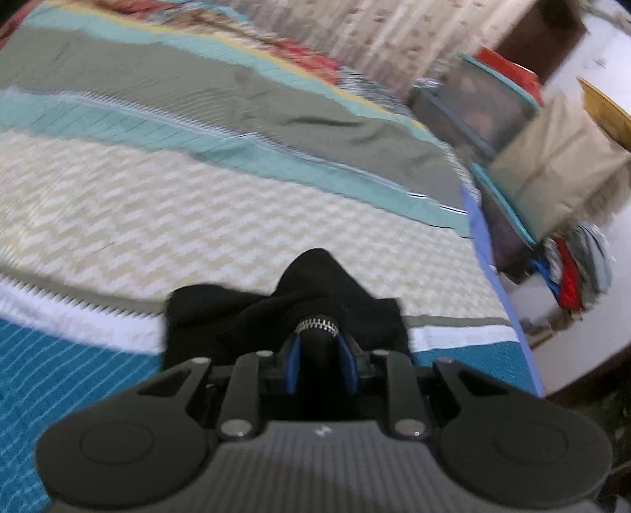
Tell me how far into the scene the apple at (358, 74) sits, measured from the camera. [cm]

No apple visible.

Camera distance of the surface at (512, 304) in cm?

72.1

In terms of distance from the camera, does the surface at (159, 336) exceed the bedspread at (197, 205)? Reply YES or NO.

NO.

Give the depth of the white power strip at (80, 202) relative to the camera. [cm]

No white power strip in this image.

